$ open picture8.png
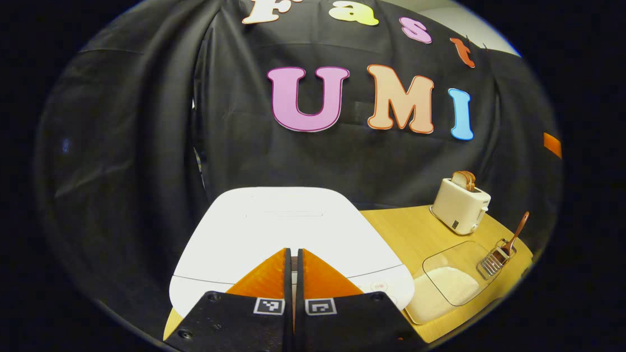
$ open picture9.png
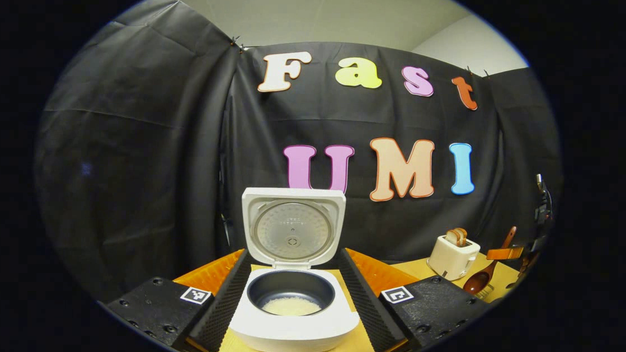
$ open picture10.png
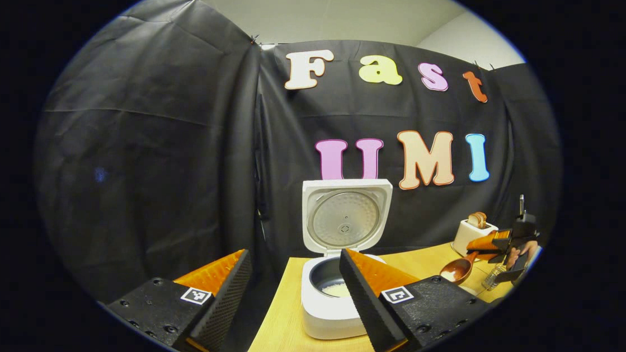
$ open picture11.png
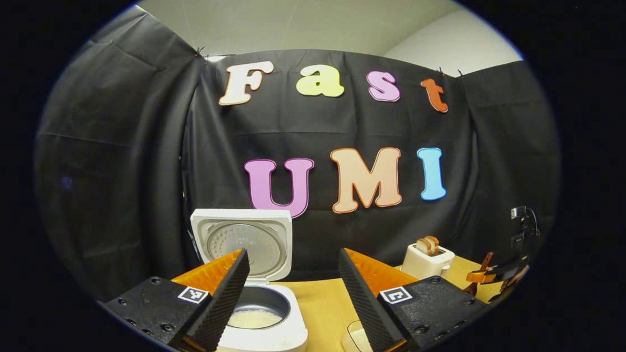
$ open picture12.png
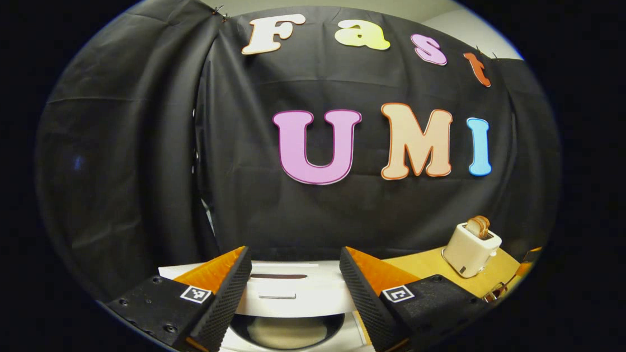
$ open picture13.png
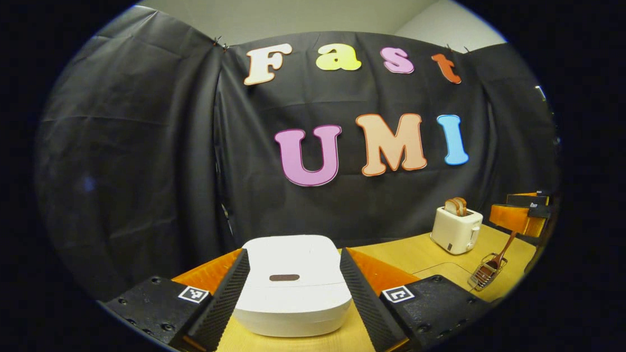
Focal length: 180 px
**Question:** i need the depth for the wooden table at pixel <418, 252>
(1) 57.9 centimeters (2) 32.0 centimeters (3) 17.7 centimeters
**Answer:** 1

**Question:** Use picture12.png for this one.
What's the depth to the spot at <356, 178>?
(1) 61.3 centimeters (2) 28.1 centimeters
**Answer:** 1

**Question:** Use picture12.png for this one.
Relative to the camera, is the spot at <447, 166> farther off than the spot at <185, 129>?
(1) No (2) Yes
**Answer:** 2

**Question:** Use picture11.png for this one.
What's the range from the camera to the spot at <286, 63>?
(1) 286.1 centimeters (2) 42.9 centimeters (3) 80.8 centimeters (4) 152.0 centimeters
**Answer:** 3

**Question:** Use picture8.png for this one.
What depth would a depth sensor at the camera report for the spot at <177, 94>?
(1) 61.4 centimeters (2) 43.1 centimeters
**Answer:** 2

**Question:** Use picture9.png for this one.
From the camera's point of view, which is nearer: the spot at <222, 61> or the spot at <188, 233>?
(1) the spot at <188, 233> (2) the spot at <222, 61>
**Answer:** 1

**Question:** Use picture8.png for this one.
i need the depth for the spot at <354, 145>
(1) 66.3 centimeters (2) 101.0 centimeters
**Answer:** 1

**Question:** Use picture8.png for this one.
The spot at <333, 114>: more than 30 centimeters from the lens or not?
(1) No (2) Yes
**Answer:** 2

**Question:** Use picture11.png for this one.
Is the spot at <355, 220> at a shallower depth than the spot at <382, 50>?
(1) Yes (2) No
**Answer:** 1

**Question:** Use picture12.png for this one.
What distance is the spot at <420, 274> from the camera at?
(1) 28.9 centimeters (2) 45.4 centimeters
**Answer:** 2

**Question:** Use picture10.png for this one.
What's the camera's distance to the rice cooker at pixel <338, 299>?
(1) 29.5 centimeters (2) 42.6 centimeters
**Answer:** 1

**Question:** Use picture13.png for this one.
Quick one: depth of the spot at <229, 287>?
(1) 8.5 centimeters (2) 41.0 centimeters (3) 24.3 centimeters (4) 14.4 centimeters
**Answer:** 1

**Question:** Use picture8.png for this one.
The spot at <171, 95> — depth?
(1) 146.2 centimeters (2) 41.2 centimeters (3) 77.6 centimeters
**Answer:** 2

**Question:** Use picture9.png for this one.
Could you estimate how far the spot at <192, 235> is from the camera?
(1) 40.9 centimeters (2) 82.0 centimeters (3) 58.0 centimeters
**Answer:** 3

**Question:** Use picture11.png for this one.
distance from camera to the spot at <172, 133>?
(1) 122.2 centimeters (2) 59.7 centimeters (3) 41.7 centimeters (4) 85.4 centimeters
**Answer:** 2

